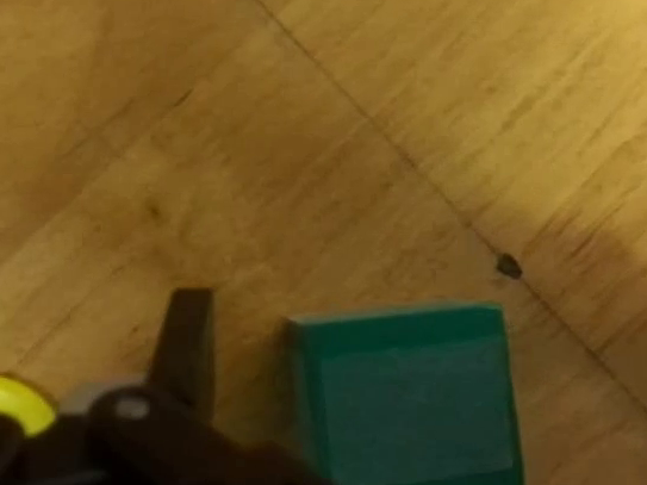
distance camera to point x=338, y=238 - 19.6 cm
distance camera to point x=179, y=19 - 19.2 cm
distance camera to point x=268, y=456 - 9.8 cm
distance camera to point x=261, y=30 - 19.4 cm
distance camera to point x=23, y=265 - 18.5 cm
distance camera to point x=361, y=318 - 17.0 cm
